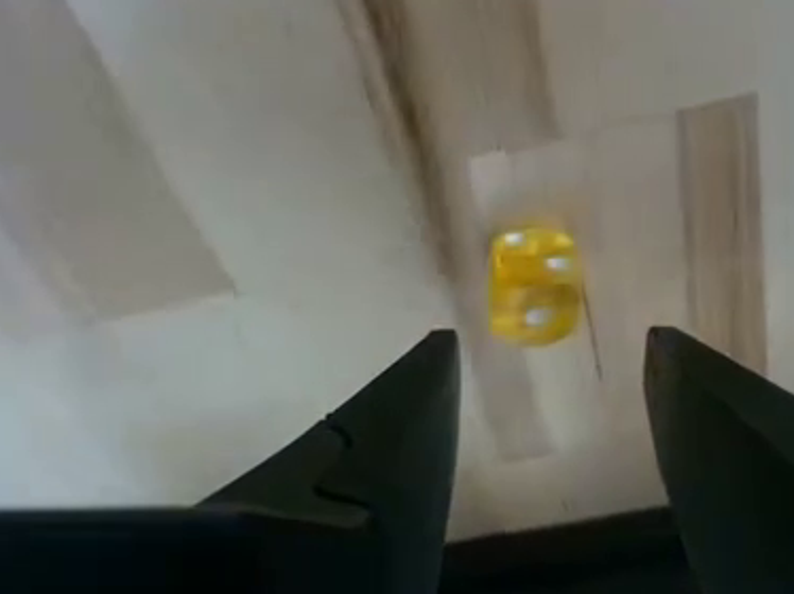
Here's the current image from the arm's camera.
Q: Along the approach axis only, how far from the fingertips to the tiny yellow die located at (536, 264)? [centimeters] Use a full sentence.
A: The tiny yellow die located at (536, 264) lies ahead of the gripper tips, along the gripper axis, by 0.7 centimeters.
